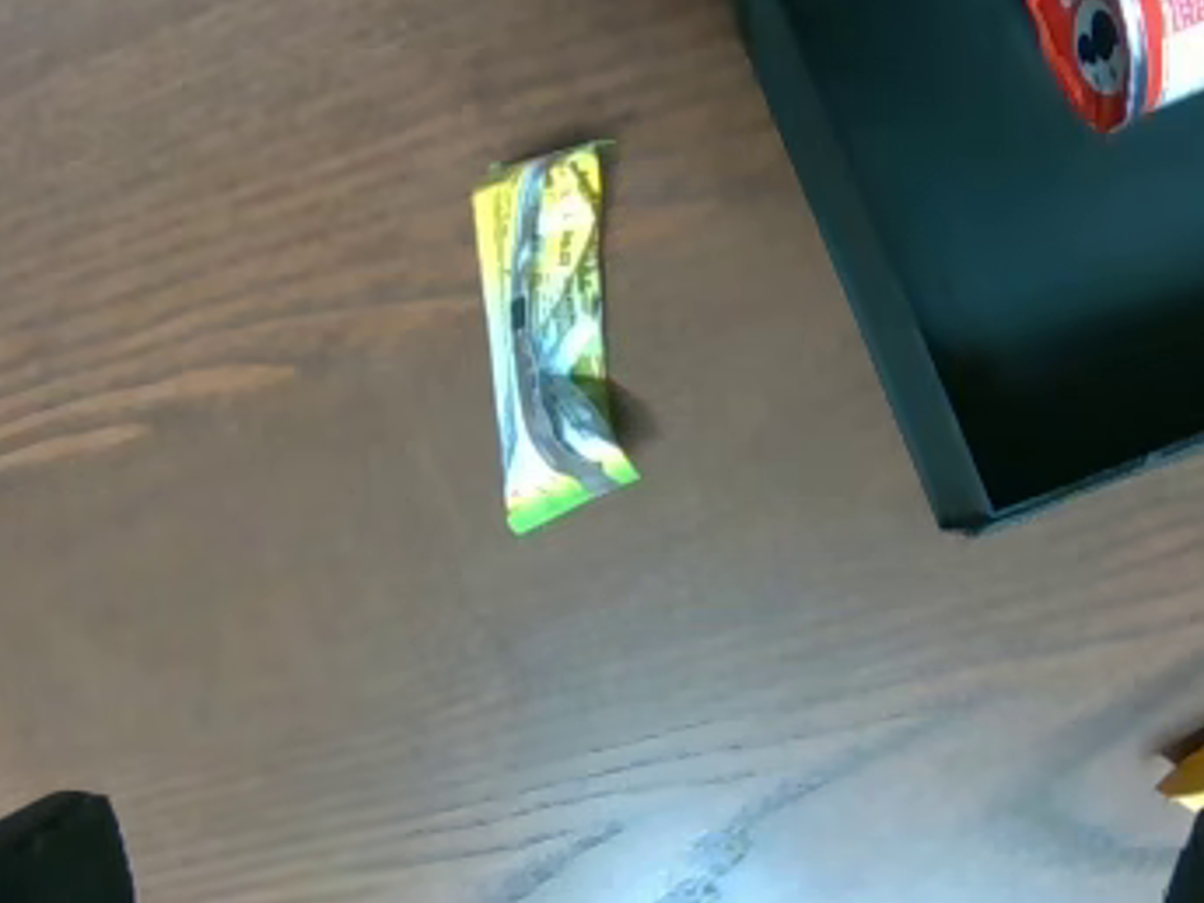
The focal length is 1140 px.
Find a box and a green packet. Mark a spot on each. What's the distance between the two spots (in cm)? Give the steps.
Box: at (1132, 285), depth ~ 35.9 cm
Green packet: at (540, 194), depth ~ 35.9 cm
Gap in the image plane ~ 18.9 cm
Depth gap = 35.9 - 35.9 = 0.0 cm
Straight-line distance = sqrt(gap in the image plane**2 + depth gap**2) = sqrt(18.9**2 + 0.0**2) = 18.9 cm
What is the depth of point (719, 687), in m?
0.373
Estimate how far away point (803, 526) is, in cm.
37.2
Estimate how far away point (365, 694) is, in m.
0.392
